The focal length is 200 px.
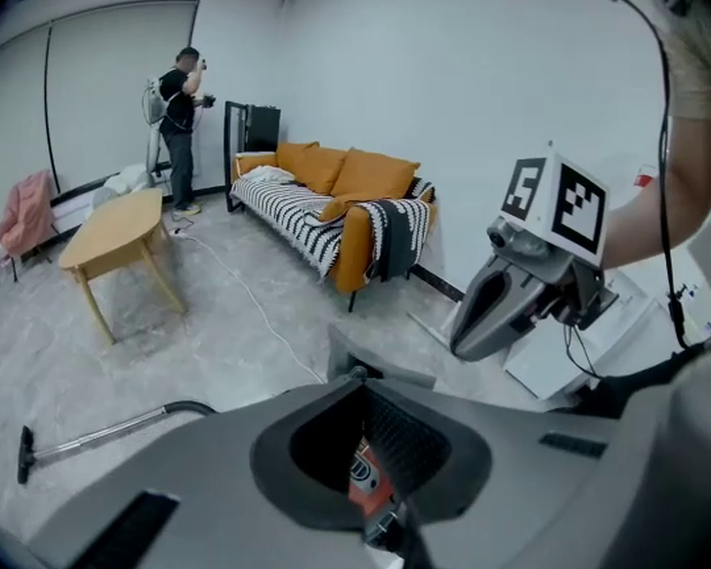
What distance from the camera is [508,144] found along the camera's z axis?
2.418ft

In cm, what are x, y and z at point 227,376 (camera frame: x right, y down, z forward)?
(-50.0, 35.6, 66.3)

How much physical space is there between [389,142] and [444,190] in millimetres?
527

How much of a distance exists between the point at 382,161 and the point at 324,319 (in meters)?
0.960

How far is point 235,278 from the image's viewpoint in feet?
3.564

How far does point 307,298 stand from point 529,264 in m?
1.031

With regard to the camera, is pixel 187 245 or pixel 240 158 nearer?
pixel 187 245

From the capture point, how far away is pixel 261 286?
1.080 meters

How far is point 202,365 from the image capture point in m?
0.664

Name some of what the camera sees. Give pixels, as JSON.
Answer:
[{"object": "light wooden table", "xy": [117, 232]}]

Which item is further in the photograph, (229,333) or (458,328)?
(229,333)

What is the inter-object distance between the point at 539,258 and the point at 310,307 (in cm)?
99.2

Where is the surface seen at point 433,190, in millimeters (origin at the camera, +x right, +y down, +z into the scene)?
(473, -572, 1098)

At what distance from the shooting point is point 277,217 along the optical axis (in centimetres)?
110.7

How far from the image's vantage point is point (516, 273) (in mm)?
150

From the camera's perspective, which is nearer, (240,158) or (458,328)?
(458,328)

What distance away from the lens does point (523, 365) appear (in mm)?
802

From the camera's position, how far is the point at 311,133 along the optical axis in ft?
5.530
